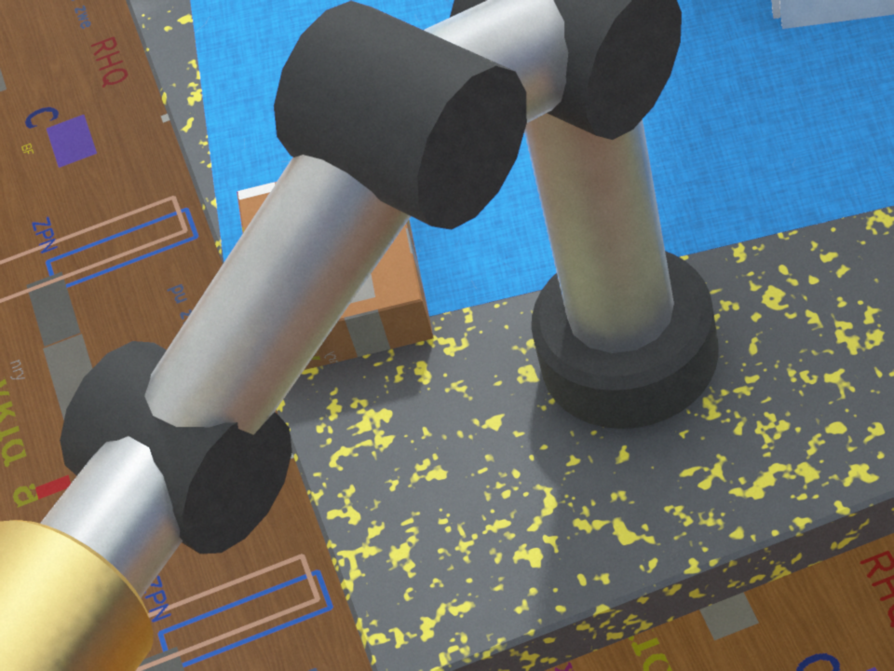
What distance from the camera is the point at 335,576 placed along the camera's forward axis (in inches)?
66.64

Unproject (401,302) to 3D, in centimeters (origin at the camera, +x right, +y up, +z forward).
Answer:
(-1.9, 1.4, 100.5)

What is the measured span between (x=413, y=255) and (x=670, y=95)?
15.4 cm

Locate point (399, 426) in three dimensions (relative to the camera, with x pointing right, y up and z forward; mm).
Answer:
(-20, -38, 1001)

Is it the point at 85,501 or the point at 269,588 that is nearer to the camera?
the point at 85,501

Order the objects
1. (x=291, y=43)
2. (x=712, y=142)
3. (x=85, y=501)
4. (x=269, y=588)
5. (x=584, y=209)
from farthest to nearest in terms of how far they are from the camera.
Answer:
(x=269, y=588) → (x=291, y=43) → (x=712, y=142) → (x=584, y=209) → (x=85, y=501)

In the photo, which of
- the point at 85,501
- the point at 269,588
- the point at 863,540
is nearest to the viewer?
the point at 85,501

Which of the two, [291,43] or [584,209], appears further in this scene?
[291,43]

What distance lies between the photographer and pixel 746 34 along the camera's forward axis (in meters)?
1.101

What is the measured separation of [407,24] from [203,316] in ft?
0.411

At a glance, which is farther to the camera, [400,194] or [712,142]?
[712,142]

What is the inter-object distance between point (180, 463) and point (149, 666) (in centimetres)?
87.3

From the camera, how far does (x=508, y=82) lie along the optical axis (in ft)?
2.529

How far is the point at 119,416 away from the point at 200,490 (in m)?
0.041

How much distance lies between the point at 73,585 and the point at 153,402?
0.273 ft

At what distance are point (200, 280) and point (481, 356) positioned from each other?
89.4 centimetres

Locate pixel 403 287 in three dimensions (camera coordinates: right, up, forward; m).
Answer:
(-0.018, 0.020, 1.010)

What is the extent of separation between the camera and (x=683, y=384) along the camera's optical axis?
37.93 inches

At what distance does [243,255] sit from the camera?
31.85 inches

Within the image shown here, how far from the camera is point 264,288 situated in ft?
2.634

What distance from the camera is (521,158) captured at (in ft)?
3.541

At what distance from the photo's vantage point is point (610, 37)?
0.811 meters

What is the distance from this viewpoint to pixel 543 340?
97.1 cm
